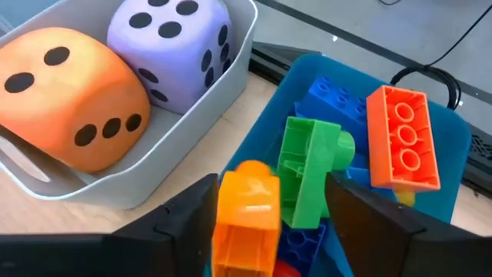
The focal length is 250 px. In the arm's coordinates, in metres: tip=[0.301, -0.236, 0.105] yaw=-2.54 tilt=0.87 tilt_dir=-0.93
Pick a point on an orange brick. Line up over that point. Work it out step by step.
Orange brick: pixel (247, 215)
Where the gripper would land: (269, 188)
Gap right in the picture ≈ -0.010 m
Gap up in the picture ≈ -0.013 m
Picture right, in the arm's axes = (cos(yaw), sin(yaw)) = (cos(-2.54), sin(-2.54)) = (-0.824, -0.566)
Picture up, in the arm's axes = (-sin(yaw), cos(yaw)) = (0.566, -0.824)
Move = gap right × picture right + gap up × picture up = -0.010 × (-0.824, -0.566) + (-0.013) × (0.566, -0.824) = (0.001, 0.016) m
Goal = tip + move = (0.301, -0.236) + (0.001, 0.016) = (0.302, -0.220) m
Distance to move = √(0.001² + 0.016²) = 0.016 m
Lined up before moving (within 0.02 m)? 0.016 < 0.02, so yes
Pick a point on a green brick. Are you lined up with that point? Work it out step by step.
Green brick: pixel (312, 171)
Where the gripper would land: (269, 188)
Gap right in the picture ≈ 0.025 m
Gap up in the picture ≈ 0.015 m
Picture right, in the arm's axes = (cos(yaw), sin(yaw)) = (cos(-2.54), sin(-2.54)) = (-0.824, -0.566)
Picture up, in the arm's axes = (-sin(yaw), cos(yaw)) = (0.566, -0.824)
Move = gap right × picture right + gap up × picture up = 0.025 × (-0.824, -0.566) + 0.015 × (0.566, -0.824) = (-0.012, -0.027) m
Goal = tip + move = (0.301, -0.236) + (-0.012, -0.027) = (0.289, -0.263) m
Distance to move = √((-0.012)² + (-0.027)²) = 0.030 m
Lined up (within 0.02 m)? 0.030 ≥ 0.02, so no
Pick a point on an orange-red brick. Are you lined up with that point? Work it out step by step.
Orange-red brick: pixel (400, 138)
Where the gripper would land: (269, 188)
Gap right in the picture ≈ 0.085 m
Gap up in the picture ≈ 0.040 m
Picture right, in the arm's axes = (cos(yaw), sin(yaw)) = (cos(-2.54), sin(-2.54)) = (-0.824, -0.566)
Picture up, in the arm's axes = (-sin(yaw), cos(yaw)) = (0.566, -0.824)
Move = gap right × picture right + gap up × picture up = 0.085 × (-0.824, -0.566) + 0.040 × (0.566, -0.824) = (-0.047, -0.081) m
Goal = tip + move = (0.301, -0.236) + (-0.047, -0.081) = (0.254, -0.317) m
Distance to move = √((-0.047)² + (-0.081)²) = 0.094 m
Lined up (within 0.02 m)? 0.094 ≥ 0.02, so no
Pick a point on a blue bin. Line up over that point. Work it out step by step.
Blue bin: pixel (454, 146)
Where the gripper would land: (269, 188)
Gap right in the picture ≈ 0.129 m
Gap up in the picture ≈ 0.043 m
Picture right, in the arm's axes = (cos(yaw), sin(yaw)) = (cos(-2.54), sin(-2.54)) = (-0.824, -0.566)
Picture up, in the arm's axes = (-sin(yaw), cos(yaw)) = (0.566, -0.824)
Move = gap right × picture right + gap up × picture up = 0.129 × (-0.824, -0.566) + 0.043 × (0.566, -0.824) = (-0.082, -0.108) m
Goal = tip + move = (0.301, -0.236) + (-0.082, -0.108) = (0.219, -0.344) m
Distance to move = √((-0.082)² + (-0.108)²) = 0.136 m
Lined up before moving (within 0.02 m)? 0.136 ≥ 0.02, so no
